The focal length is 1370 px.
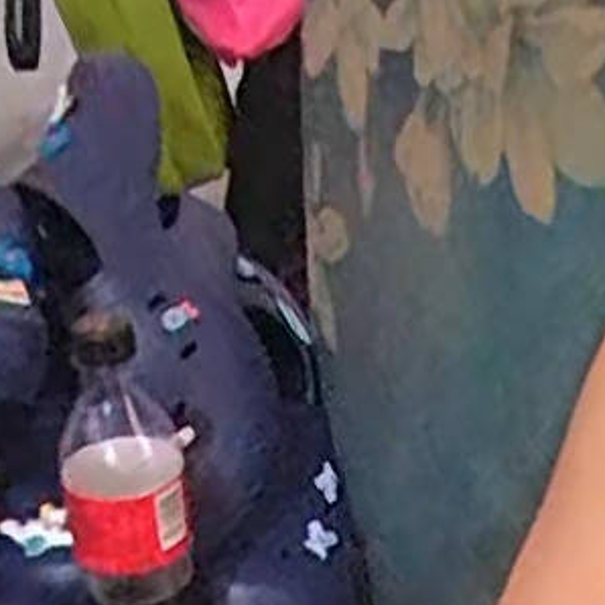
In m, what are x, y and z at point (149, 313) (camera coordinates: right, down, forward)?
(-0.095, 0.007, 0.851)

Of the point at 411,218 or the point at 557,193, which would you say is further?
the point at 411,218

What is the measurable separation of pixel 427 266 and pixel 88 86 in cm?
33.3

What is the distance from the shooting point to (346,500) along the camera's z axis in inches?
33.92

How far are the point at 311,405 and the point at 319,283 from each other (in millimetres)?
81

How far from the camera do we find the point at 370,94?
2.637 feet

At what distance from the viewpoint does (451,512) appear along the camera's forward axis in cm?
85.6

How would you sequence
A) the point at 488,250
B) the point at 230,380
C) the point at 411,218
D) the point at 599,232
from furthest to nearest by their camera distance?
the point at 230,380, the point at 411,218, the point at 488,250, the point at 599,232

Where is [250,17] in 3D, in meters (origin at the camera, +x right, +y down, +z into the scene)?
(-0.044, -0.242, 1.190)

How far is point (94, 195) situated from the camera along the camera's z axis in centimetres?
90.5

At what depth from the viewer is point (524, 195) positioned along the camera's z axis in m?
0.636

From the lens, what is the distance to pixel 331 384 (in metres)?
0.899

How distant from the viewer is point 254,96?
1249mm

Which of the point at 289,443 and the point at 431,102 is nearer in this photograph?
the point at 431,102

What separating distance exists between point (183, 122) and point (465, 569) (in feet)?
2.171

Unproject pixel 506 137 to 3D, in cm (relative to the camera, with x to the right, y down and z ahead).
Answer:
(9.6, -7.7, 64.6)

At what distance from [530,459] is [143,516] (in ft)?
0.641

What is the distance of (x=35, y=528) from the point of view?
2.705 ft

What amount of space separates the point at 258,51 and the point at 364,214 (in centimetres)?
41.3

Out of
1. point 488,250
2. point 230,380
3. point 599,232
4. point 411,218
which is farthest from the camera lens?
point 230,380

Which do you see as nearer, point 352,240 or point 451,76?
point 451,76

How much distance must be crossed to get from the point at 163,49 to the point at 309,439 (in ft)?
1.985

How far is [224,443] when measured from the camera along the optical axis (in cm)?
83.5
